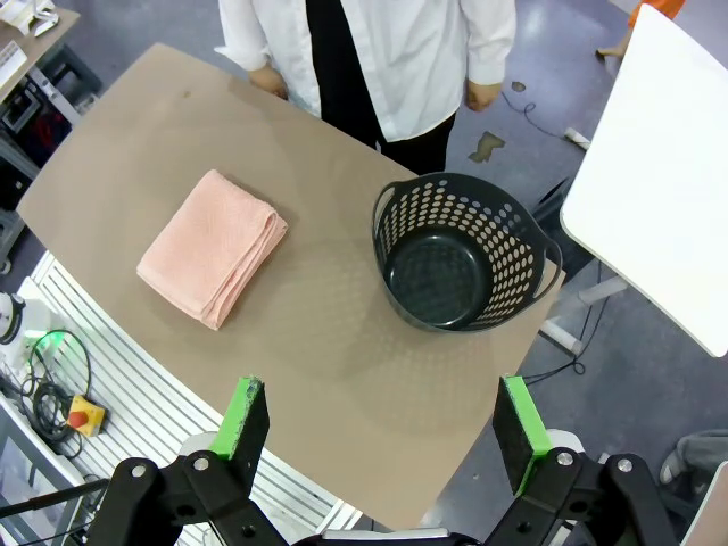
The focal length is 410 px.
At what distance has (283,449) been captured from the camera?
26.70 inches

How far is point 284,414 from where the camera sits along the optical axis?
69.5cm

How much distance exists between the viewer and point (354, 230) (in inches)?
30.76

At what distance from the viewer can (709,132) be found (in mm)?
904

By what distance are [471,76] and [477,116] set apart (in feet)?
4.037

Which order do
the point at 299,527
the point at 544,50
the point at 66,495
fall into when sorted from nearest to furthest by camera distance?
the point at 66,495 → the point at 299,527 → the point at 544,50

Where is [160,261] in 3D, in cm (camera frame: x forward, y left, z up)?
(70.0, 38.1, 3.5)

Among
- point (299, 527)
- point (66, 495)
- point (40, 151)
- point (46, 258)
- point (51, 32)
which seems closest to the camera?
point (66, 495)

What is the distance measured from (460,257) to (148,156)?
716 mm

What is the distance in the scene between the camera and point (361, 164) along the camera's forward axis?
0.817 meters

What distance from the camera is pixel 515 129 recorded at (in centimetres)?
190.7

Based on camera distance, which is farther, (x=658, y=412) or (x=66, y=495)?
(x=658, y=412)

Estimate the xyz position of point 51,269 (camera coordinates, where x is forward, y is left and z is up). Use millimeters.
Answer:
(893, 859, 29)

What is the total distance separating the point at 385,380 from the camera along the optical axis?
714 millimetres

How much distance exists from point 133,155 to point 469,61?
30.37 inches

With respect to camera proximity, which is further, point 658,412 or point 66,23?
point 658,412

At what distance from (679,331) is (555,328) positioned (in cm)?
77.4

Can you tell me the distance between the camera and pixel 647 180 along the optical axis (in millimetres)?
846

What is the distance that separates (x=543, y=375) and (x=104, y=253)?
162.8 cm

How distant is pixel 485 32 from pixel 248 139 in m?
0.530

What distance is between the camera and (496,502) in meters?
1.482

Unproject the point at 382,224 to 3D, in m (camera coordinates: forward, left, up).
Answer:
(0.603, -0.025, 0.081)
